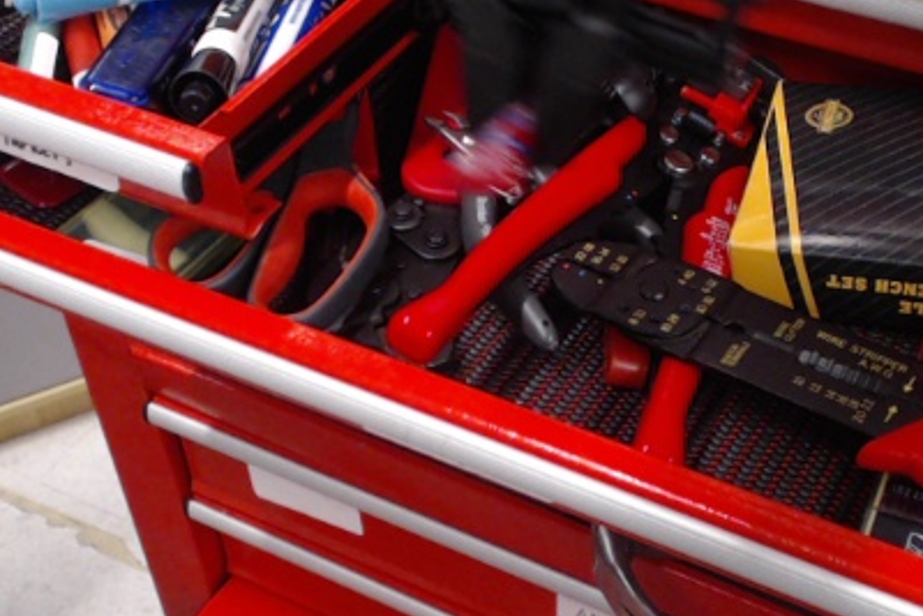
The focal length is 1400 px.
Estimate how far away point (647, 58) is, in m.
0.362
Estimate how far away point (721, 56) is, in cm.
35.5
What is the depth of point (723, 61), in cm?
35.5
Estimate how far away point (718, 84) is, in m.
0.360
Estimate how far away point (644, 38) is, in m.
0.358
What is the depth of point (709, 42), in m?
0.358
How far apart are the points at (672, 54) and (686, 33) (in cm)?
0.7
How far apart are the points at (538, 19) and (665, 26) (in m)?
0.033
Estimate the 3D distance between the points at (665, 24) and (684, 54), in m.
0.010
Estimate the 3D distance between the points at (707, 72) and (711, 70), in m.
0.001
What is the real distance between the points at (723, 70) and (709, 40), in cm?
0.9
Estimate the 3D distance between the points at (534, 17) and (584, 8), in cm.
1.4
